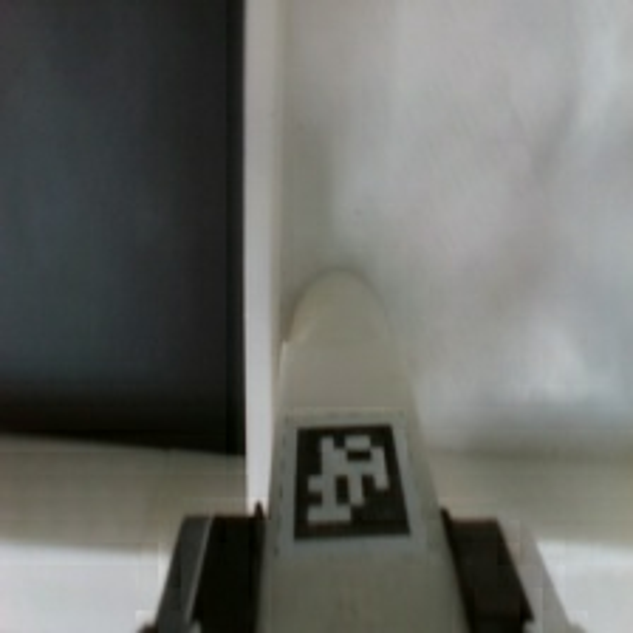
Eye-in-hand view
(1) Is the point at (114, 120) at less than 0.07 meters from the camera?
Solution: No.
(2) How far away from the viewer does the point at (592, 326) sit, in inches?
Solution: I'd estimate 5.6 inches.
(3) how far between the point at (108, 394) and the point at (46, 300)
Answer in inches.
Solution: Approximately 1.0 inches.
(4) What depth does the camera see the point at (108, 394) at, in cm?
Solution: Roughly 15.0 centimeters.
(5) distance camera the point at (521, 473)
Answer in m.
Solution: It's roughly 0.149 meters from the lens.
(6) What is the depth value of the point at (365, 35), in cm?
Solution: Close to 12.3 centimeters.
